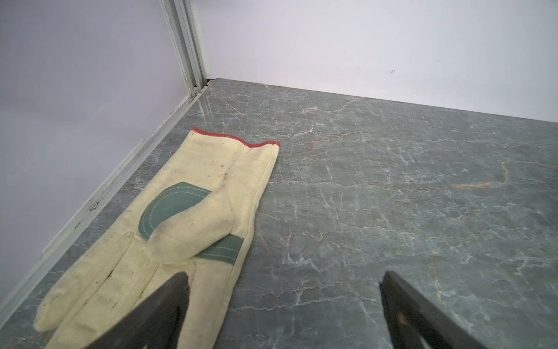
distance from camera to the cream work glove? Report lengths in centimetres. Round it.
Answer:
18 cm
